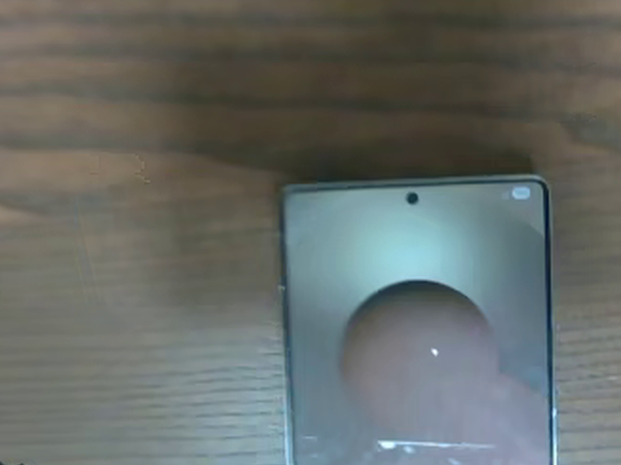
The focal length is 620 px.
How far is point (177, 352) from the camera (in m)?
0.190
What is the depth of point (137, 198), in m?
0.188
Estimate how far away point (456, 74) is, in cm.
18.3
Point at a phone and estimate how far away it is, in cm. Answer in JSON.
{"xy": [416, 255], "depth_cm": 17.4}
